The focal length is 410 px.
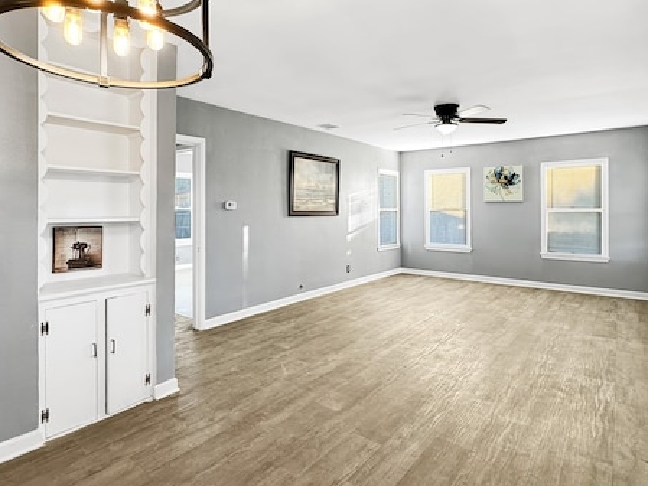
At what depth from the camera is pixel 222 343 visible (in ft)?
14.0

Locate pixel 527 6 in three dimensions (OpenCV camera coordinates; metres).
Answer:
(1.22, -1.43, 2.43)

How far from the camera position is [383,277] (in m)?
8.01

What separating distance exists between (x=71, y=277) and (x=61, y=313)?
1.29 ft

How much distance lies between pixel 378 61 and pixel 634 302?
210 inches

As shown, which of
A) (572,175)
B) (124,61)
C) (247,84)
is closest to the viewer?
(124,61)

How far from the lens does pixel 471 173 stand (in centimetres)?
759

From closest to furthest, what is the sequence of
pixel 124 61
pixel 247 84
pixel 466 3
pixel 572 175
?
1. pixel 466 3
2. pixel 124 61
3. pixel 247 84
4. pixel 572 175

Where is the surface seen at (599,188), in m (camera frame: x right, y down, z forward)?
(4.21, -0.87, 6.47)

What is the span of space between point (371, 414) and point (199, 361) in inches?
66.9

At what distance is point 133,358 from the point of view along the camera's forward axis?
9.61ft

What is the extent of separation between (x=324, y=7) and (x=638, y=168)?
587 cm

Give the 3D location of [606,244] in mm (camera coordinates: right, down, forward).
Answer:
(4255, -11, 6455)

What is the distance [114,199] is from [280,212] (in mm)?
2882

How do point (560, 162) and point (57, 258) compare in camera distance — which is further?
point (560, 162)

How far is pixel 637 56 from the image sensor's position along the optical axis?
129 inches

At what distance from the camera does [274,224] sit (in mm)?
5641

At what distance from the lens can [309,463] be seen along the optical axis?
7.80 ft

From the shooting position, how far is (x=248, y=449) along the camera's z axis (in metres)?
2.50

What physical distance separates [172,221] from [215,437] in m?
1.51

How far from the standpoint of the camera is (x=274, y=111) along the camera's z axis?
502 cm

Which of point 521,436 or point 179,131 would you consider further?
point 179,131

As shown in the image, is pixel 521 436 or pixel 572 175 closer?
pixel 521 436
